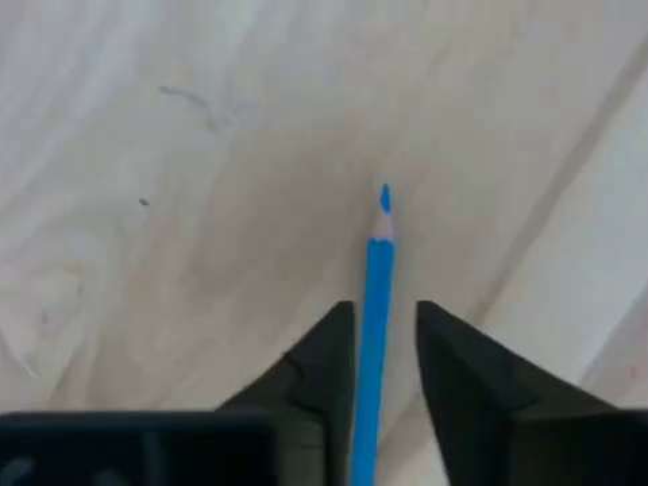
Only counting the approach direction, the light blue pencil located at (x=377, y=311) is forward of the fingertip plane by 15 millimeters.
